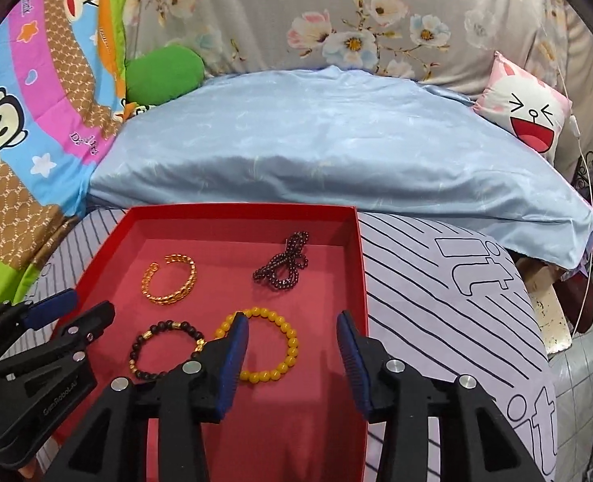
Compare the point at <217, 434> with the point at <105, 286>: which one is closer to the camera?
point at <217, 434>
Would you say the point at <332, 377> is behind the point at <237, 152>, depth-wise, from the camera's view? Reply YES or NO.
NO
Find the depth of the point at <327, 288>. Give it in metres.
0.211
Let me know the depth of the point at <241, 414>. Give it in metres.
0.136
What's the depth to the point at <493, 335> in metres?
0.162
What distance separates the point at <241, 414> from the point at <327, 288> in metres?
0.124
